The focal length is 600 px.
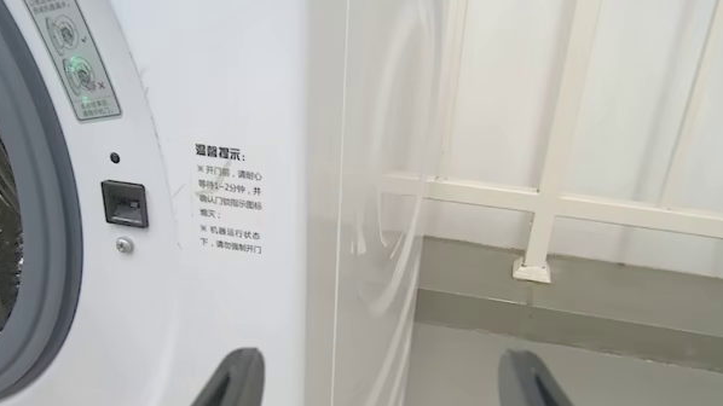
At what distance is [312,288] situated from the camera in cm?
28.1

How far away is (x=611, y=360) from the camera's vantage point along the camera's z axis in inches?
42.18

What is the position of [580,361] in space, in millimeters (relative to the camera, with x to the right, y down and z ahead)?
(406, 294, 1065)

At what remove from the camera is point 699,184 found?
1.209 metres

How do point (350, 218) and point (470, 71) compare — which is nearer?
point (350, 218)

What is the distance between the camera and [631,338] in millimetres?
1077

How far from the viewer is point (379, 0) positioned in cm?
33.5

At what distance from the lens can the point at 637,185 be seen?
1.259 metres

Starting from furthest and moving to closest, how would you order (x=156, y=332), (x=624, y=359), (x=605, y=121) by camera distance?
(x=605, y=121)
(x=624, y=359)
(x=156, y=332)

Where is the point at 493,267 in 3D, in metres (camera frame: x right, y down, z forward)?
(0.277, 0.139, 1.257)

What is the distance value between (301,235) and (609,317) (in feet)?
3.213

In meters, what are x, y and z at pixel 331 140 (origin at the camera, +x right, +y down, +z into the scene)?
(-0.015, -0.028, 0.284)

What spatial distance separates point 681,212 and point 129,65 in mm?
1129

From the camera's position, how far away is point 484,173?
1.299 meters

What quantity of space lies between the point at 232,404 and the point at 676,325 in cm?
116.4

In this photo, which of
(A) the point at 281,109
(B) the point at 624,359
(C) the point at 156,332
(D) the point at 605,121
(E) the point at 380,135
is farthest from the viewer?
(D) the point at 605,121

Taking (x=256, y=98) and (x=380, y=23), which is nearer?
(x=256, y=98)

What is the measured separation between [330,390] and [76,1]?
0.772ft

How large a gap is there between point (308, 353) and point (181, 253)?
78 mm

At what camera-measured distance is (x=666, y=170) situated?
1148 mm

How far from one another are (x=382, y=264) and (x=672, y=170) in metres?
0.883

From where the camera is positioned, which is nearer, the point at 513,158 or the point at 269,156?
the point at 269,156

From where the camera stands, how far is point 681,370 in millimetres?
1049
